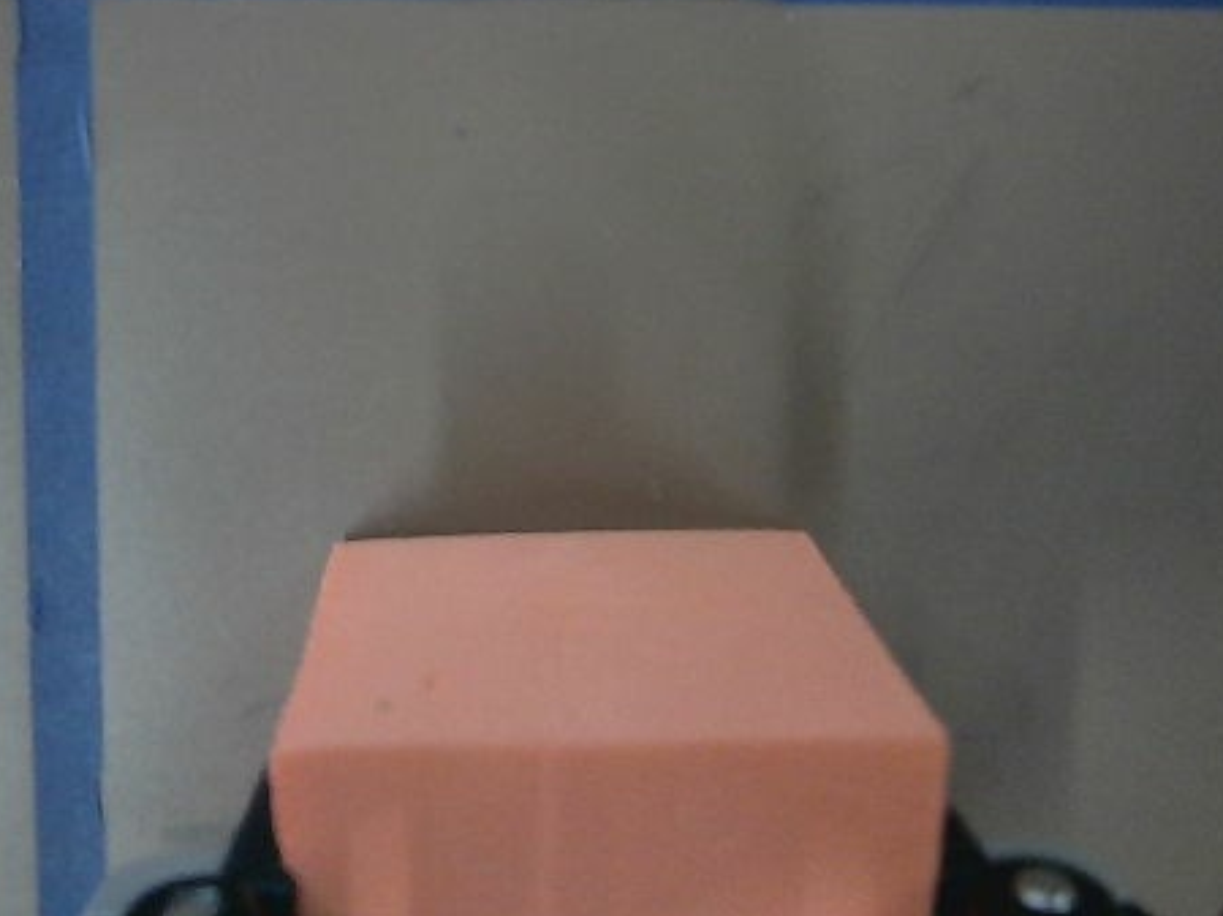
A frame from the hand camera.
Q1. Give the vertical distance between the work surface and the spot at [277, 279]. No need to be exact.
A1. ~0 mm.

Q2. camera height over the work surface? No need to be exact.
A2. ~164 mm.

